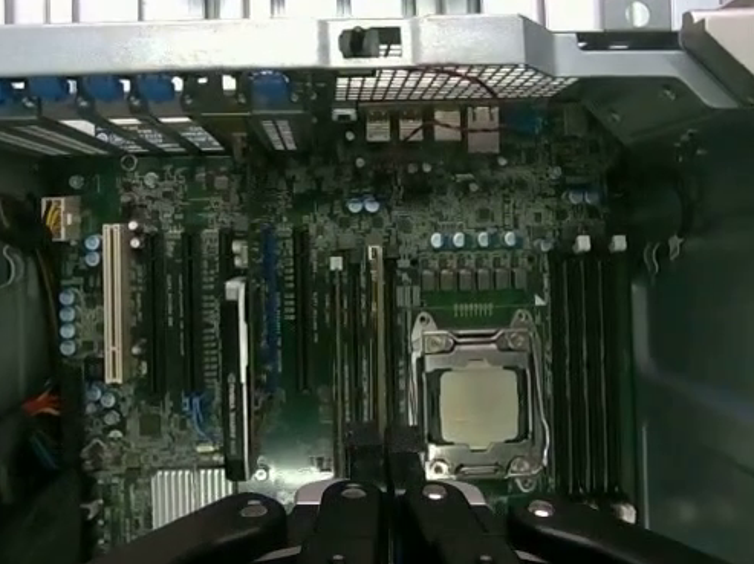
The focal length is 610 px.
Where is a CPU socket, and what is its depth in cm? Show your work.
Pixel: (476, 378)
Edge pixels: (476, 329), (480, 477)
Apparent size = sqrt((480 - 476)**2 + (477 - 329)**2) = 148 px
Real size ~ 8.2 cm
Depth = focal length * real size / apparent size = 610 * 8.2 / 148 = 33.8 cm
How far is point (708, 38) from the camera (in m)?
0.203
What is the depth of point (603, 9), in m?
0.369
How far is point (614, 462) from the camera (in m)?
0.339
